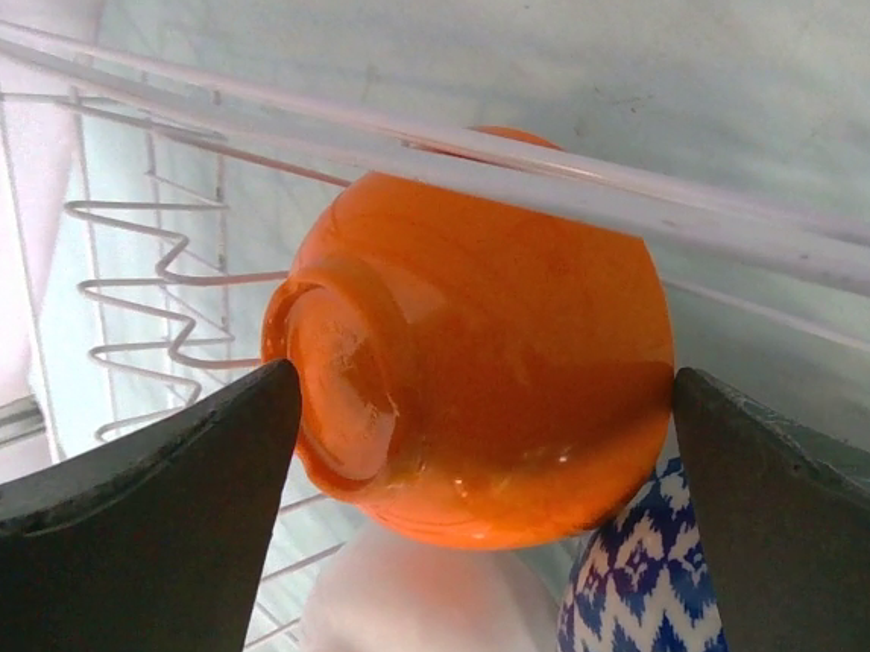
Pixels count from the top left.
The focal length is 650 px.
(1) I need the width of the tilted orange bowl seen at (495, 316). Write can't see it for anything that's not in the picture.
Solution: About 9.6 centimetres.
